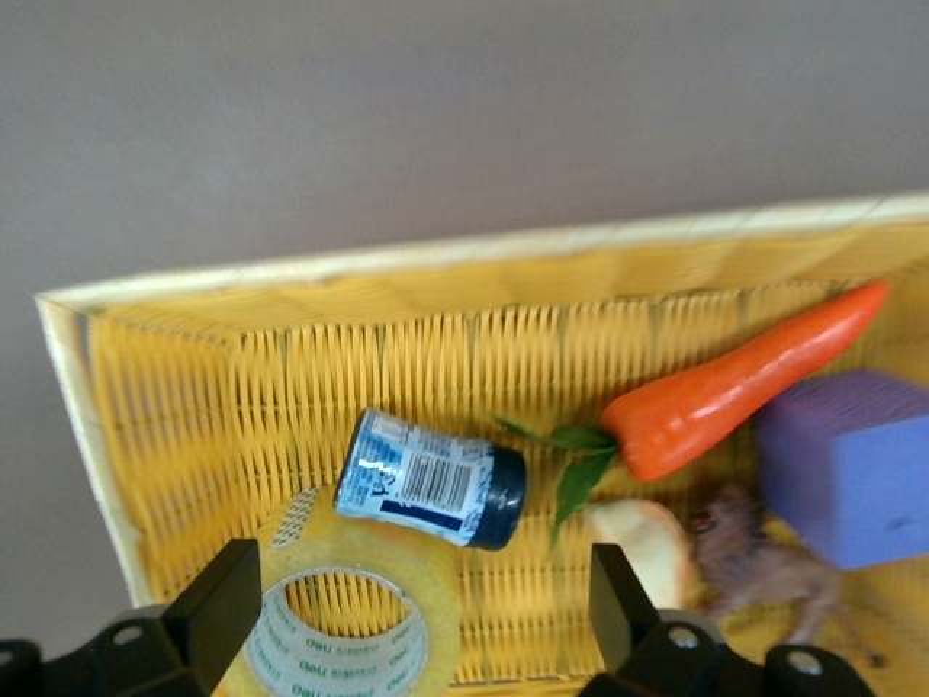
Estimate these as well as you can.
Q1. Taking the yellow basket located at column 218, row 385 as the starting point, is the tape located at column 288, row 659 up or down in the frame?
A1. down

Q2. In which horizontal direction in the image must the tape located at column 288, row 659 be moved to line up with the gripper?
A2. right

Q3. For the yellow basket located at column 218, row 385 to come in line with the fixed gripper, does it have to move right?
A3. yes

